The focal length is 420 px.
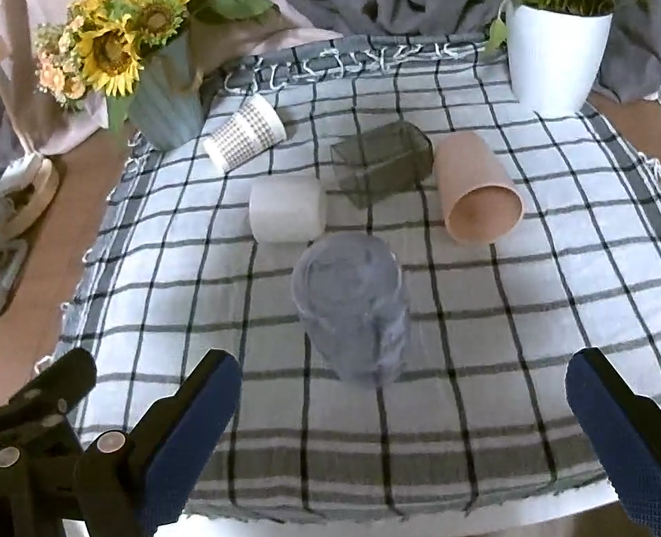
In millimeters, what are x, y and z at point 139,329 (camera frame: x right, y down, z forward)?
(-200, 65, 406)

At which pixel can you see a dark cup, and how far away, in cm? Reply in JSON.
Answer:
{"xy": [381, 165], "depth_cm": 40.6}

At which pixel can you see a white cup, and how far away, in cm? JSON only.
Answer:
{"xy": [285, 209], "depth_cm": 38.8}

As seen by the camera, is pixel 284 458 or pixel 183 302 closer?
pixel 284 458

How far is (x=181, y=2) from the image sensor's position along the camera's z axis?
0.422 m

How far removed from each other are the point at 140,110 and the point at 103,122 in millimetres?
262

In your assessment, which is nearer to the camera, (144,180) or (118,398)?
(118,398)

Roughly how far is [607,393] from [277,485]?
0.275 metres

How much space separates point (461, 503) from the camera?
0.869 ft

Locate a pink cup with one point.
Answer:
(476,189)

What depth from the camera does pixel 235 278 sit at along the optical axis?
16.55 inches

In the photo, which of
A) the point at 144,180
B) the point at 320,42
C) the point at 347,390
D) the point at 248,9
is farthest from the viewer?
the point at 320,42

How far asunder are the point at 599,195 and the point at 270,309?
0.360 m

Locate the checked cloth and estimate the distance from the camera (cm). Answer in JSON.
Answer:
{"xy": [465, 311], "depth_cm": 34.5}

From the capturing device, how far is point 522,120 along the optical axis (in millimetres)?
481

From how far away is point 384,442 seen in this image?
0.294 meters

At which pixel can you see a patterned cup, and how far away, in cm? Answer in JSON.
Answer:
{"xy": [244, 133], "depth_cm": 49.3}

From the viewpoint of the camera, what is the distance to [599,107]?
47.8 centimetres

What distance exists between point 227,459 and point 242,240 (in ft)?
0.750

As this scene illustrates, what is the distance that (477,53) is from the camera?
0.577 meters

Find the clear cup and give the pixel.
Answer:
(352,304)

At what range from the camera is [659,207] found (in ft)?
1.153

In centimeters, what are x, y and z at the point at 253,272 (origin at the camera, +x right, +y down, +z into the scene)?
(-7.8, 0.4, 42.0)
